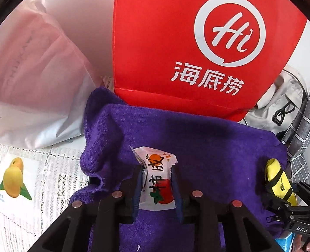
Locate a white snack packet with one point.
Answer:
(158,183)

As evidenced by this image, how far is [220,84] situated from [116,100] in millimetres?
134

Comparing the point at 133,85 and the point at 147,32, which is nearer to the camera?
the point at 147,32

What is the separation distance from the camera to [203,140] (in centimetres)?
19.0

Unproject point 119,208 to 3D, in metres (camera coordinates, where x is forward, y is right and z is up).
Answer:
(0.066, -0.021, -0.048)

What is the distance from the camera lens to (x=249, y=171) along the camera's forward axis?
0.18 m

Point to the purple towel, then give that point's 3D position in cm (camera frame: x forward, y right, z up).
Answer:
(201, 140), at (18.9, 6.9, -2.1)

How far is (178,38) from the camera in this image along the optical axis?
104 mm

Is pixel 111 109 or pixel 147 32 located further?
pixel 111 109

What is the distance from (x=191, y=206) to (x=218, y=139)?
0.15 m

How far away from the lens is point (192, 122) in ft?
0.58

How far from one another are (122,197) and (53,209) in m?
0.12

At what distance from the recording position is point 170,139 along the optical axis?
0.18 metres

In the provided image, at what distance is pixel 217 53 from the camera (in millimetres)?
113

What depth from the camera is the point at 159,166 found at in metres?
0.12

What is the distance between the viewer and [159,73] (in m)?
0.14

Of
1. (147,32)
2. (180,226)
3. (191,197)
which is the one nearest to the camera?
(191,197)

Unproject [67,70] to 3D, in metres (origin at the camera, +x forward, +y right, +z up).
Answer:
(0.106, -0.089, 0.058)

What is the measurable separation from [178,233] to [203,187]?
0.07m
